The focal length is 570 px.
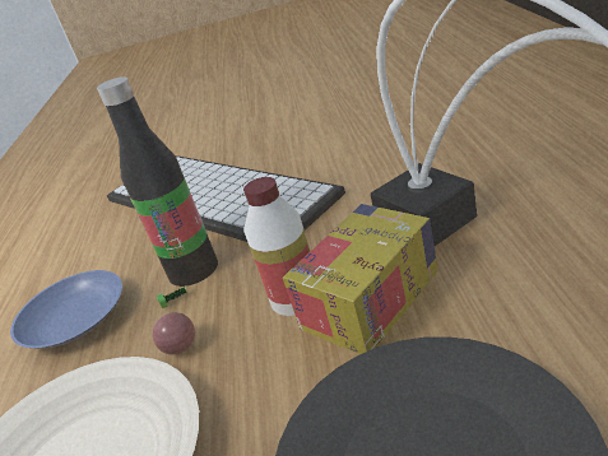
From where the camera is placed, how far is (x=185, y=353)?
55.9 centimetres

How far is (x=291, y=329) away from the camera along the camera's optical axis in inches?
21.65

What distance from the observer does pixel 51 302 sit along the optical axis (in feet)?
2.204

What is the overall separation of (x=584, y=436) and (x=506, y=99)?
58.6 centimetres

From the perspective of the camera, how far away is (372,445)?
42.1cm

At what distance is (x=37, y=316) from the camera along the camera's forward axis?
2.152 feet

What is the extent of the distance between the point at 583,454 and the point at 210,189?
0.566 m

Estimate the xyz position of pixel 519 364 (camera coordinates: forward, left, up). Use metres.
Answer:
(0.434, -0.163, -0.103)

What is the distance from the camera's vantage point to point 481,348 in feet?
1.495

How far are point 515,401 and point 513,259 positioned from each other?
176 millimetres

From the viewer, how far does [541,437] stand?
38.9 cm

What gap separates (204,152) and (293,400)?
0.571 metres

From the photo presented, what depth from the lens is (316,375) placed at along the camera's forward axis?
0.495 metres

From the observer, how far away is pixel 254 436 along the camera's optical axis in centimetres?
45.9

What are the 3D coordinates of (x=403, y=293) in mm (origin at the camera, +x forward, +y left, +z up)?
(521, -90, -59)

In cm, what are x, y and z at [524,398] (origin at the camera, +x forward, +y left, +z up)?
(41.4, -15.9, -12.2)
